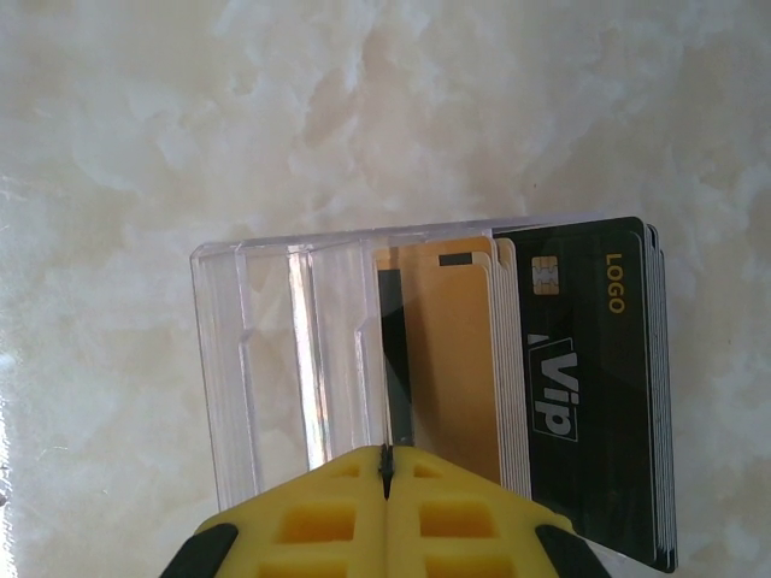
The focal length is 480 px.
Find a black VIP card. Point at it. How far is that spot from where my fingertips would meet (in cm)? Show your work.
Where the fingertips would meet: at (388, 473), depth: about 9.3 cm
Black VIP card: at (580, 271), depth: about 12.7 cm
Forward = object depth - fingertip depth = 12.7 - 9.3 = 3.4 cm
Right of the fingertips: about 5.2 cm
Down from the fingertips: about -4.1 cm
Total distance = sqrt(forward^2 + right^2 + down^2) = sqrt(3.4^2 + 5.2^2 + (-4.1)^2) = 7.4 cm
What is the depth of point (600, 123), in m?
0.201
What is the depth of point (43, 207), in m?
0.152
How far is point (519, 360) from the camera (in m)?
0.121
